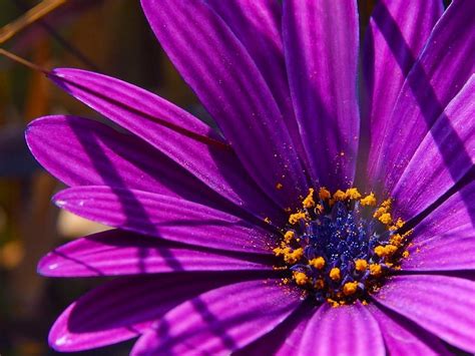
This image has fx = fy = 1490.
The flower disc florets seen at (341, 245) lies at roughly 16.9 centimetres from the camera.
Measured across, the flower disc florets seen at (341, 245) comes to 1.4 centimetres.
